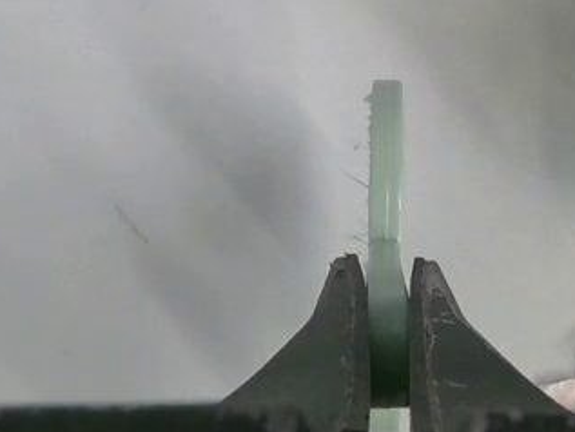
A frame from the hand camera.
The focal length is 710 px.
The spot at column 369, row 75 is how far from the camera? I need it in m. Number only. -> 0.368
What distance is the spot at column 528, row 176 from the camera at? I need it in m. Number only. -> 0.361
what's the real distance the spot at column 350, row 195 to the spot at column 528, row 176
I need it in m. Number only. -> 0.095
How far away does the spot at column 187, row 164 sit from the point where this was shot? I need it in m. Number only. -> 0.378
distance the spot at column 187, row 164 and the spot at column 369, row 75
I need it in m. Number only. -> 0.105
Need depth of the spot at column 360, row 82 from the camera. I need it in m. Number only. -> 0.369
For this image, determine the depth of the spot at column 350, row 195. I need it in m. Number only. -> 0.370
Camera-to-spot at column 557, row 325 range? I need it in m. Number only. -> 0.360
